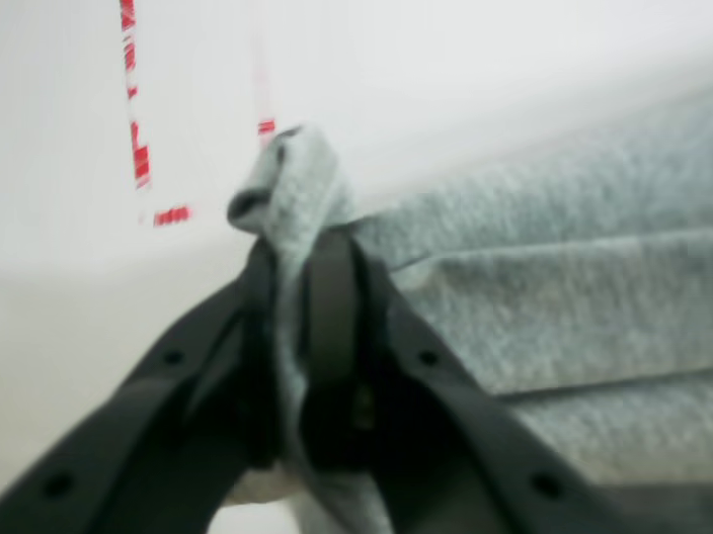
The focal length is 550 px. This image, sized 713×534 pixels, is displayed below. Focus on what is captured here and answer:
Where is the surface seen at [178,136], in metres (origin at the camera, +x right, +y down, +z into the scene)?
(-0.096, -0.070, 0.293)

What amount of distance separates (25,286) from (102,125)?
4.10 inches

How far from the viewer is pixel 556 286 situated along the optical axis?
0.183 metres

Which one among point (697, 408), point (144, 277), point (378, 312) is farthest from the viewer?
point (144, 277)

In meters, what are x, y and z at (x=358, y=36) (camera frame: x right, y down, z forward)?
(0.000, -0.109, 0.271)

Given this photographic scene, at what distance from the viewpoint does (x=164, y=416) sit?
0.234ft

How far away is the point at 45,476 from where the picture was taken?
5.9 cm

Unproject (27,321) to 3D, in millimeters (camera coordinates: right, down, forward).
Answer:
(-190, 31, 301)

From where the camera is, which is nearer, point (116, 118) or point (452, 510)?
point (452, 510)

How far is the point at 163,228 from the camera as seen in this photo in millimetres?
285

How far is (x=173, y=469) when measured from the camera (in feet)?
0.240

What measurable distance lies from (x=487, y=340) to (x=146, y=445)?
135 millimetres

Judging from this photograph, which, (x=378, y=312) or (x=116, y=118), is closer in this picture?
(x=378, y=312)

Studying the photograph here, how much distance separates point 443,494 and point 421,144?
7.73 inches

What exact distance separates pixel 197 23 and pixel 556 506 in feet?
1.013

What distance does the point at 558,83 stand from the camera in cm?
23.9

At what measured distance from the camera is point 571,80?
238 mm

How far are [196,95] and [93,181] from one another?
0.256ft

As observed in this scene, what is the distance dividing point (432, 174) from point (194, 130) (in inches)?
5.13

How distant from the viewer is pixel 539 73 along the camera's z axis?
0.795 ft

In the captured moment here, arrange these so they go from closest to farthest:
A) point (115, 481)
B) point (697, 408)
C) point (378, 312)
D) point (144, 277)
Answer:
point (115, 481) → point (378, 312) → point (697, 408) → point (144, 277)

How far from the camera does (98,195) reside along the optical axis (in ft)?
0.993

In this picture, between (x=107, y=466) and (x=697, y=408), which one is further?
(x=697, y=408)
